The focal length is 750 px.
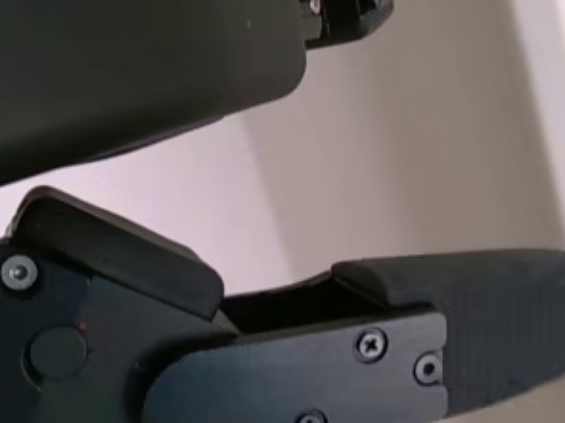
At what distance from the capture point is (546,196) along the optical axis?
471 millimetres

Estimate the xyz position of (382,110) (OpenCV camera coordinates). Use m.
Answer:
(0.065, -0.067, 0.506)

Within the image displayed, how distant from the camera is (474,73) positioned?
47.8cm

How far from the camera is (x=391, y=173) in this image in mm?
516

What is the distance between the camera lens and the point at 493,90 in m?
0.47

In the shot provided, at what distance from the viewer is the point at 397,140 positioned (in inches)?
20.01

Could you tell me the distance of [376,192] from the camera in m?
0.52

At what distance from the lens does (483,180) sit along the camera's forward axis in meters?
0.49

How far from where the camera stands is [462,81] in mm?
481

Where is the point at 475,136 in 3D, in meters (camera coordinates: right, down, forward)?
(0.122, -0.047, 0.487)

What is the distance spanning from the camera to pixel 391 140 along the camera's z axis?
50.9 centimetres

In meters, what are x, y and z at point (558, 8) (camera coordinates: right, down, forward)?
(0.155, -0.114, 0.438)
